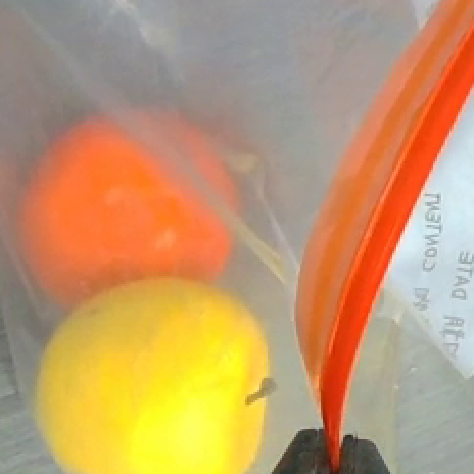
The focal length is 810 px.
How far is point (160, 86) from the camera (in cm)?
35.1
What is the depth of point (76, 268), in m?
0.345
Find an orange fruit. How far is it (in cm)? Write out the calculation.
Position in the image: (105, 207)
Edge pixels: (20, 224), (197, 190)
Apparent span = √((197 - 20)² + (224 - 190)²) = 180 px
True span ≈ 7.6 cm
Depth = focal length × true span / apparent span = 810 × 7.6 / 180 = 34.2 cm
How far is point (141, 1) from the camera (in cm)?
34.1
